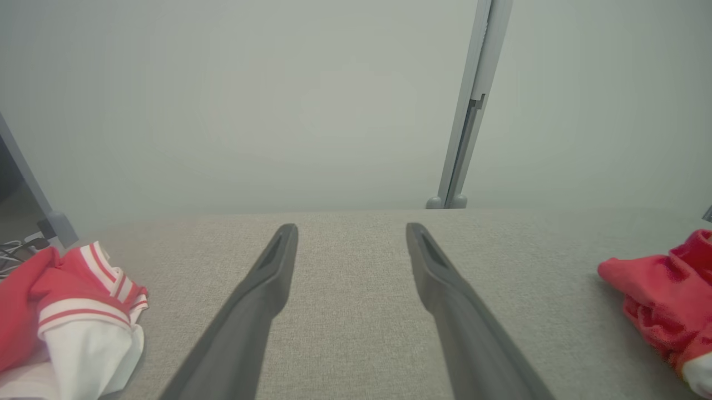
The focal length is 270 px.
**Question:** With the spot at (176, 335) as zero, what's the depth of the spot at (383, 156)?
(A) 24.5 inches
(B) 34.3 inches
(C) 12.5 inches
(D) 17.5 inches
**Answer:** D

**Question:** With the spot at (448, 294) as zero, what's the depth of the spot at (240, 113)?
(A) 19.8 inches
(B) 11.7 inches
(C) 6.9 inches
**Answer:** A

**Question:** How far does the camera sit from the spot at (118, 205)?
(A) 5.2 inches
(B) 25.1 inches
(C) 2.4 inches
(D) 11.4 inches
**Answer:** B

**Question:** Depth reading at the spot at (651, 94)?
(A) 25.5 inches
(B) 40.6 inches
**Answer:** A

